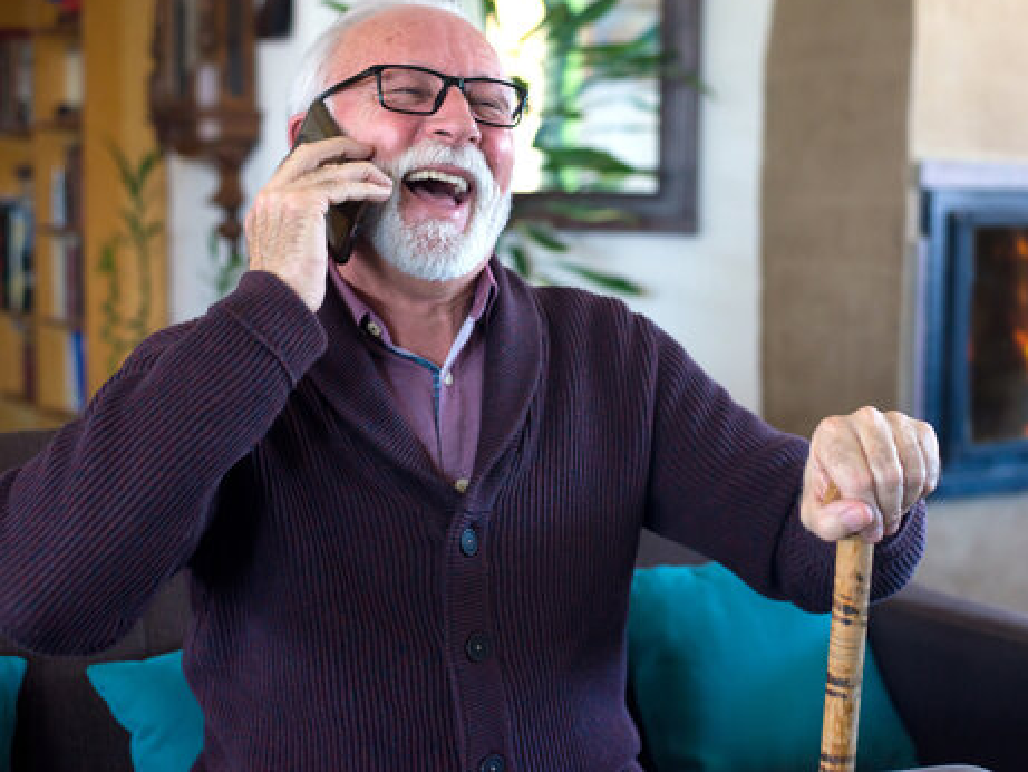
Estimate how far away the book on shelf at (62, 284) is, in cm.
532.8
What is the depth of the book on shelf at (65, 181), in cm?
522.7
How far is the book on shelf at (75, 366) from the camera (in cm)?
529.3
